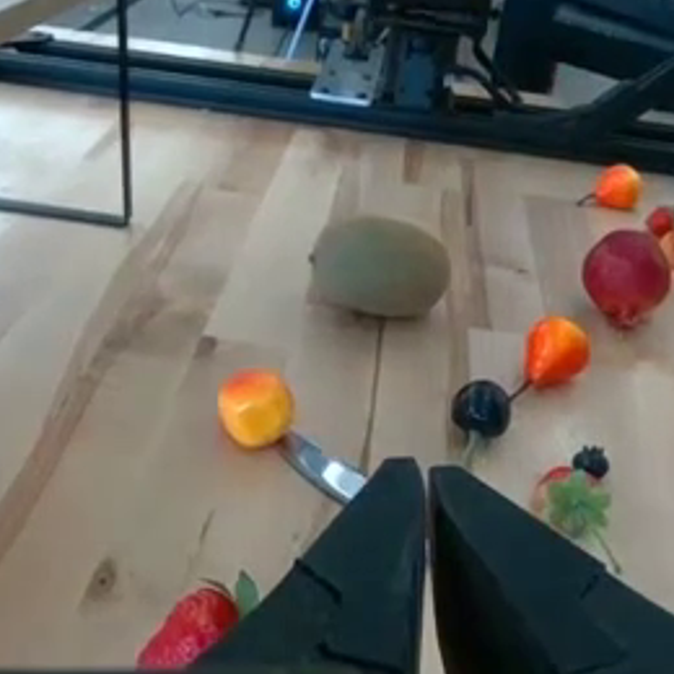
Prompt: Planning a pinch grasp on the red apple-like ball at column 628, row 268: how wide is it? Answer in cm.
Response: 4.6 centimetres

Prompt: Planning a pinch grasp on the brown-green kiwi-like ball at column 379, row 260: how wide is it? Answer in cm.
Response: 6.9 centimetres

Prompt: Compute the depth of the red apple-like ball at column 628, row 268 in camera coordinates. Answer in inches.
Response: 17.6 inches

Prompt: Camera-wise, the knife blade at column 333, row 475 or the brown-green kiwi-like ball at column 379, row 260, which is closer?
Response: the knife blade

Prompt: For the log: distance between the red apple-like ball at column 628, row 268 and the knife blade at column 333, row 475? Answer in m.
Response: 0.216 metres

